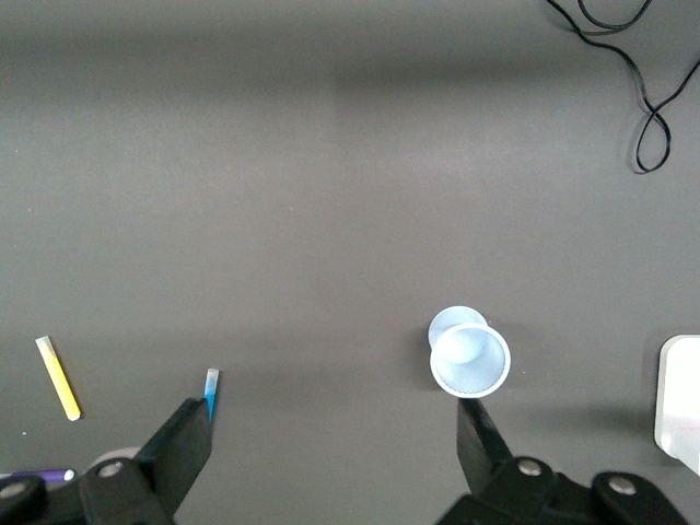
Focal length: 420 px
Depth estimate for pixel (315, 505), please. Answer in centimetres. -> I'd say 62.9 centimetres.
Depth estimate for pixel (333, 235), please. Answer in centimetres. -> I'd say 57.4 centimetres.
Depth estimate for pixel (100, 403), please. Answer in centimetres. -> I'd say 63.0 centimetres.
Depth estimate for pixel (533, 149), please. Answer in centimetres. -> I'd say 54.4 centimetres.
